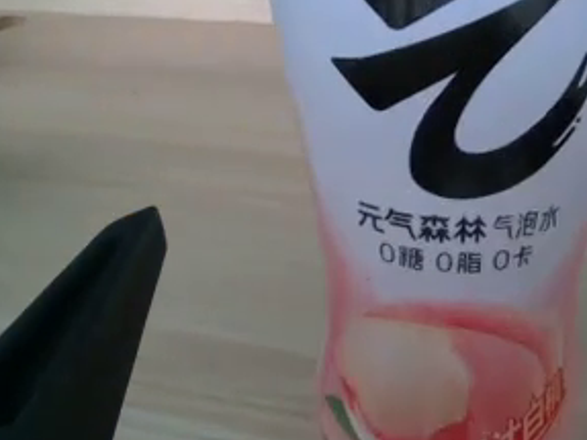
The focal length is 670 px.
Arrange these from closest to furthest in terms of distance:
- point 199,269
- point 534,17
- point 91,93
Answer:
point 534,17 < point 199,269 < point 91,93

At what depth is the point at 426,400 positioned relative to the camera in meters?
0.128

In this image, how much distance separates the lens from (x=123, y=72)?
0.501m

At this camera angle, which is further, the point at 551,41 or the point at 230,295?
the point at 230,295

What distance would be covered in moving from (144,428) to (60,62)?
0.389 metres

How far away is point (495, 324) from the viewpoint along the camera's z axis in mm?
118

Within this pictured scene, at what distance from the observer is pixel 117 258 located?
0.106 metres

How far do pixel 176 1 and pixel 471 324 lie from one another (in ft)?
1.734

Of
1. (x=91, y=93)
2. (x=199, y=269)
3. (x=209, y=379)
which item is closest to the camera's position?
(x=209, y=379)

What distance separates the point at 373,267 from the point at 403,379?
0.086 ft

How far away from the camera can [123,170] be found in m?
0.371

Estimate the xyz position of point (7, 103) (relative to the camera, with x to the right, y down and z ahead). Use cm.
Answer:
(-18.8, -7.6, 47.2)

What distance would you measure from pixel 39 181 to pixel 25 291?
0.101 metres

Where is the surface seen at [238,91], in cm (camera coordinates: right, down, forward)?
(-3.5, -8.4, 45.1)

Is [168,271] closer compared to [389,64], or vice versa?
[389,64]

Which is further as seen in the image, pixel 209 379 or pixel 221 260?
pixel 221 260

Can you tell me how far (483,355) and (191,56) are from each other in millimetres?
436

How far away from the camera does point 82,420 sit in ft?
0.290

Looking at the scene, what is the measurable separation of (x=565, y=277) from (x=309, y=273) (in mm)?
160

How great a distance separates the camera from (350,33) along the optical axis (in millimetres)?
93

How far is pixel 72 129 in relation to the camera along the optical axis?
1.397ft

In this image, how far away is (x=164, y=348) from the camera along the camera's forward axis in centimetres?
24.7

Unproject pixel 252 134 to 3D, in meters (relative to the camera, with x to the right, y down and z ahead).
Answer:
(-0.022, -0.049, 0.395)
